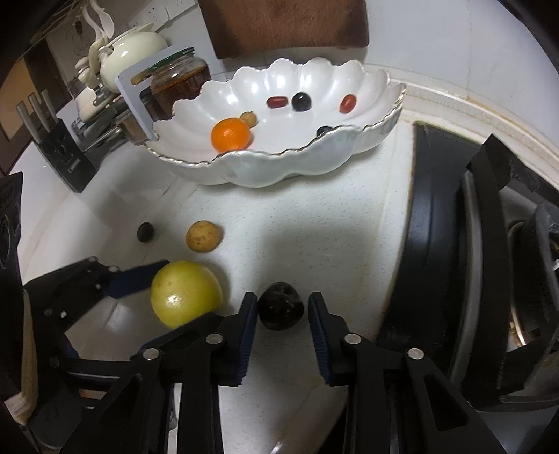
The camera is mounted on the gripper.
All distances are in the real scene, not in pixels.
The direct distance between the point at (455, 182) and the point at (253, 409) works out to 9.7 inches.
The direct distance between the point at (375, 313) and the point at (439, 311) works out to 1.8 inches.
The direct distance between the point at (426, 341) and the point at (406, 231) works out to 3.2 inches.
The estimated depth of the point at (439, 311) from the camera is 4.1 inches.
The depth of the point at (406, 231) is 5.7 inches.
